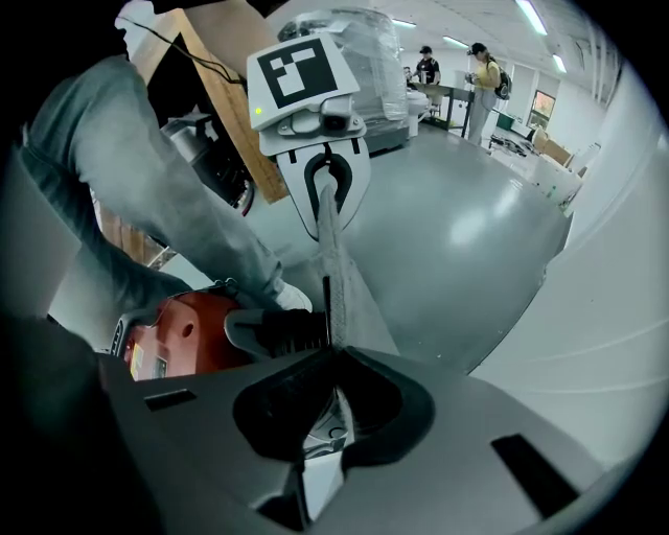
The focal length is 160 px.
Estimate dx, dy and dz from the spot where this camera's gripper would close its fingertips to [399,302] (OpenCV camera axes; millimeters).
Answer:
(221, 56, 406)

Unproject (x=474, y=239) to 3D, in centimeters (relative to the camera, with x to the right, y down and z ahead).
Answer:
(63.2, -14.3, 58.4)

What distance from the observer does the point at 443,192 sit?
0.763 m

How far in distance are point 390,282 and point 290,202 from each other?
79.4 centimetres

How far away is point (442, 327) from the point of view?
1.451ft

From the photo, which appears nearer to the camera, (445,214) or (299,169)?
(299,169)

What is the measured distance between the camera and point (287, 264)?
2.253ft

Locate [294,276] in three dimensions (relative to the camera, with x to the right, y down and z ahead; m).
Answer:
(-0.182, 0.024, 0.650)

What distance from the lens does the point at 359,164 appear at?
145 millimetres

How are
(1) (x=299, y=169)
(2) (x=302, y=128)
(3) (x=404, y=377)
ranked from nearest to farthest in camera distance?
(3) (x=404, y=377) < (2) (x=302, y=128) < (1) (x=299, y=169)

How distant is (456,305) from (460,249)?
0.266 metres

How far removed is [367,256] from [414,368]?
1.900ft

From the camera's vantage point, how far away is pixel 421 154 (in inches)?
40.84

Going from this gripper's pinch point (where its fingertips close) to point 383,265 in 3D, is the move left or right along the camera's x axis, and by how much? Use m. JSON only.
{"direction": "right", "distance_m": 0.185}

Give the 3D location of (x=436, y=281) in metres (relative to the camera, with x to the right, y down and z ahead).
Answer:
(0.367, 0.040, 0.525)

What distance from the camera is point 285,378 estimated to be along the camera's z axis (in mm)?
64

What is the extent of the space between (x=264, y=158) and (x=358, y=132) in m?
0.905

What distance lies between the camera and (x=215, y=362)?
3.73 inches

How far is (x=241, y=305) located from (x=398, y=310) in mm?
465

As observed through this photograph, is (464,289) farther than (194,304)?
Yes

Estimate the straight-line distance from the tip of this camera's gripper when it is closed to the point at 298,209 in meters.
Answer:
0.135

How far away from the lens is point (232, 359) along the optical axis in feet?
0.357

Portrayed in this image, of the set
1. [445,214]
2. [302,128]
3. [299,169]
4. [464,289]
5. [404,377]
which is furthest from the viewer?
[445,214]

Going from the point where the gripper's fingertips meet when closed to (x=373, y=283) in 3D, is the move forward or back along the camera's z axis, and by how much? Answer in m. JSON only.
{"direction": "forward", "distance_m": 0.459}

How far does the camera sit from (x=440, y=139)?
47.54 inches

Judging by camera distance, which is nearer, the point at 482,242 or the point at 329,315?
the point at 329,315

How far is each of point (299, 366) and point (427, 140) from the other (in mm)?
2006
